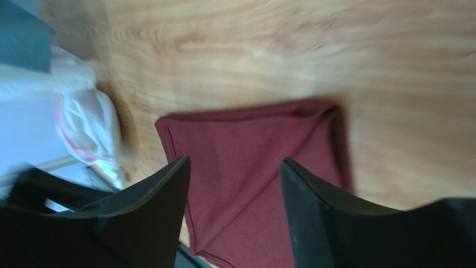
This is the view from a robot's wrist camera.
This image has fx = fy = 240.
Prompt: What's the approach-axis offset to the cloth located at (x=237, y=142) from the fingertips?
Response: 3.1 inches forward.

